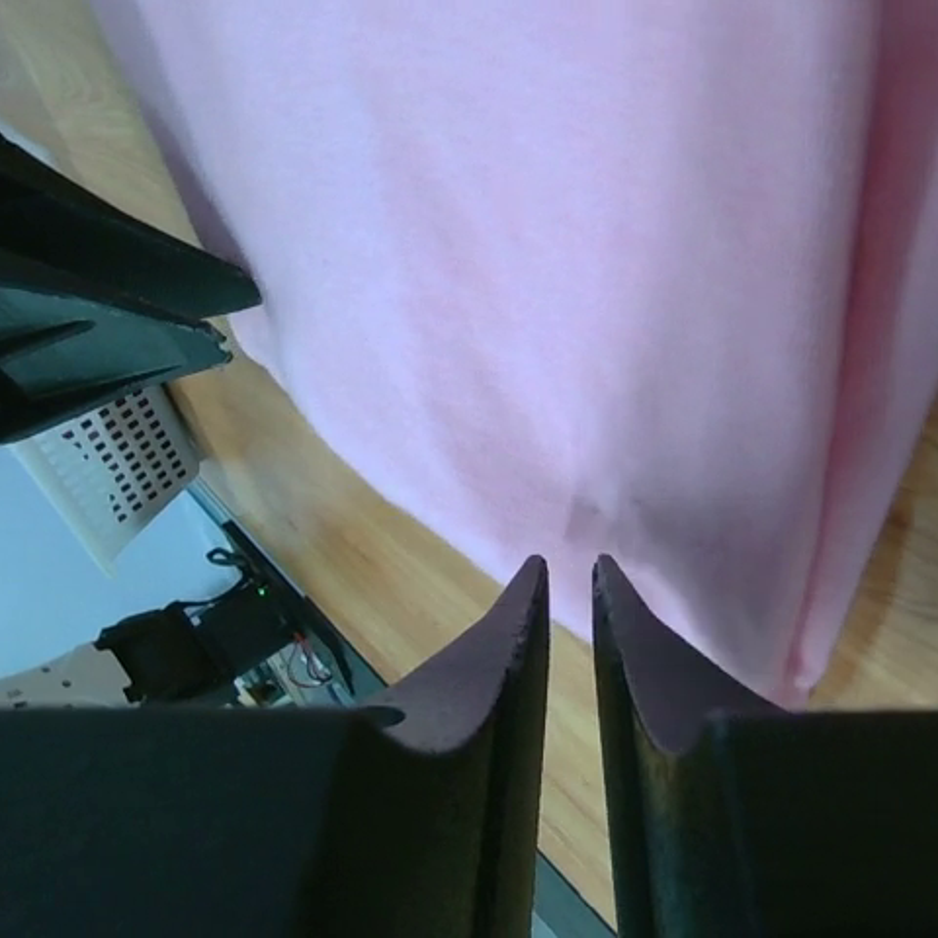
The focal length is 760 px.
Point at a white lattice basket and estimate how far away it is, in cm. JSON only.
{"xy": [110, 468], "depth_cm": 55.9}
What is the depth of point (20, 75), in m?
0.415
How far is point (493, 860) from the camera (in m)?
0.062
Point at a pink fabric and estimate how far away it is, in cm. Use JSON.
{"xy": [618, 272], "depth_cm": 12.1}
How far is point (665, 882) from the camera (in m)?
0.058
